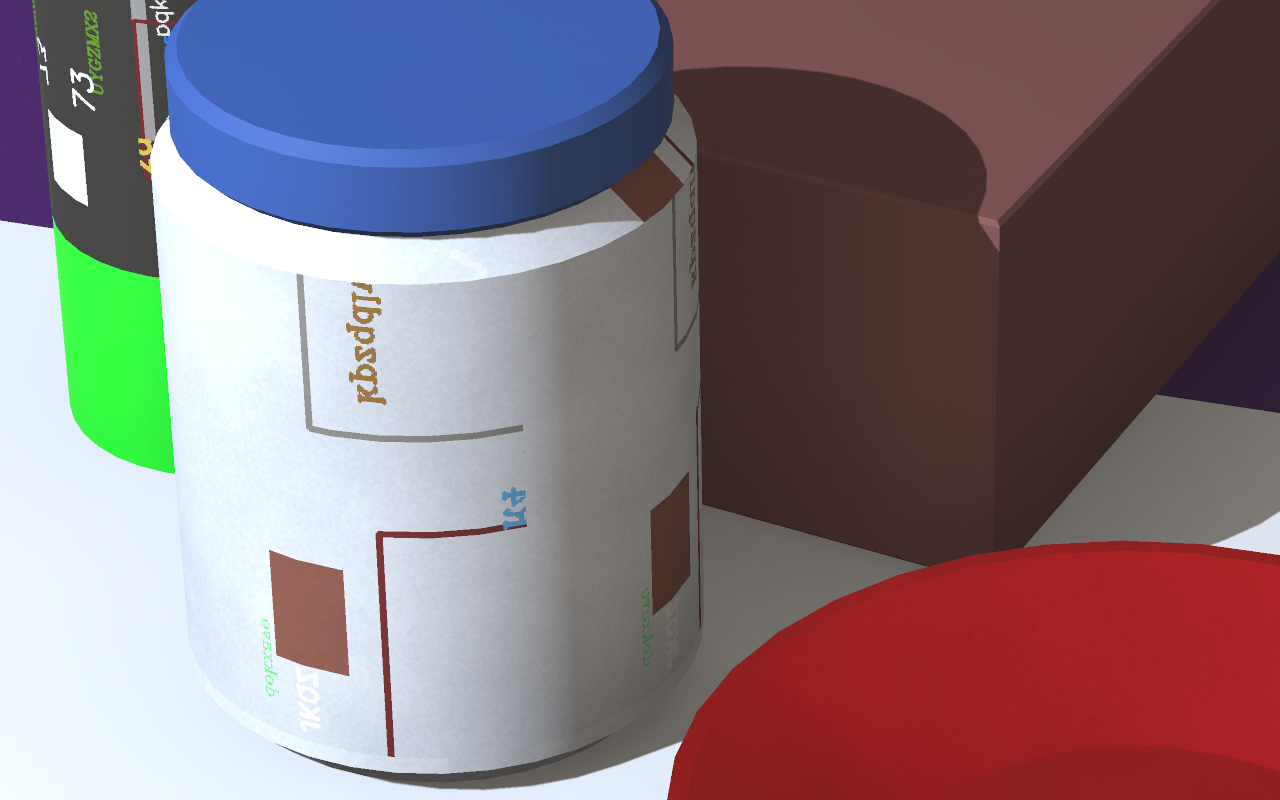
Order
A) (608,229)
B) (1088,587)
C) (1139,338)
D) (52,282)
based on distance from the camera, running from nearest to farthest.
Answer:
(608,229) < (1088,587) < (1139,338) < (52,282)

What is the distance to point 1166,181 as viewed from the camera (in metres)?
0.874

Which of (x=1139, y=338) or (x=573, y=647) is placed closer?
(x=573, y=647)

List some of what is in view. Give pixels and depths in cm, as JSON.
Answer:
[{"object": "jar", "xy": [433, 373], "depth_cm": 75.4}]

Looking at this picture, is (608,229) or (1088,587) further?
(1088,587)

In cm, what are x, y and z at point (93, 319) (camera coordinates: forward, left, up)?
(87.4, 9.6, 1.4)

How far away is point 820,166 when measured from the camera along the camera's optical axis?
82.6cm

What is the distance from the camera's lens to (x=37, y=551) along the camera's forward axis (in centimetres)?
86.1

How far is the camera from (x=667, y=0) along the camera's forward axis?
878 mm

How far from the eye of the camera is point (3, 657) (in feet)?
2.733

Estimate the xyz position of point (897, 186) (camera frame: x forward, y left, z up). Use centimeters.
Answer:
(81.9, -4.2, 3.5)

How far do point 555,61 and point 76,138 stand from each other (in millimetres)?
125

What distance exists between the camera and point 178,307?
2.542 ft

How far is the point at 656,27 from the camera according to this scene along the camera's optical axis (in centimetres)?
77.2

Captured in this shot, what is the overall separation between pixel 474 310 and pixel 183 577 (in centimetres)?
9.2

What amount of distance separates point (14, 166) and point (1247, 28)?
0.247 metres

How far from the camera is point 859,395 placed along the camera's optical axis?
2.753ft

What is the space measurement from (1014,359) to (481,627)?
109 millimetres
